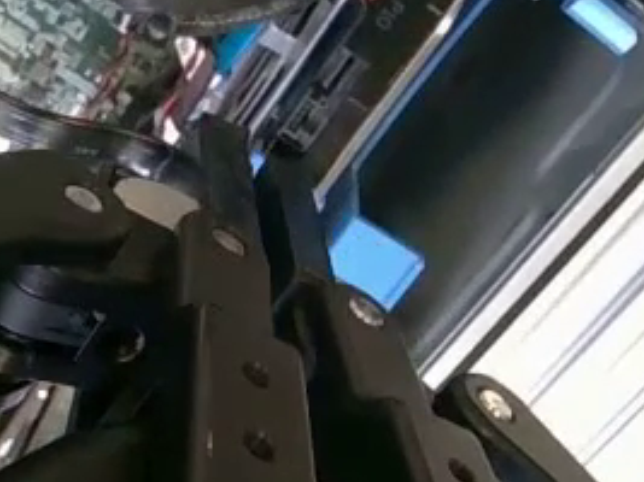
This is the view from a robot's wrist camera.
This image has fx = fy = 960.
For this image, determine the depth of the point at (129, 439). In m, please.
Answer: about 0.088 m
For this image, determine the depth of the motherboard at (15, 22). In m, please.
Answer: about 0.349 m
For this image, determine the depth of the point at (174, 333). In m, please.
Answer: about 0.100 m
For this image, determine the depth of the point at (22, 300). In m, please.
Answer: about 0.103 m
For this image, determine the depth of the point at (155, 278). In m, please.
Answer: about 0.115 m
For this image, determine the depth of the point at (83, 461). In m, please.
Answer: about 0.082 m
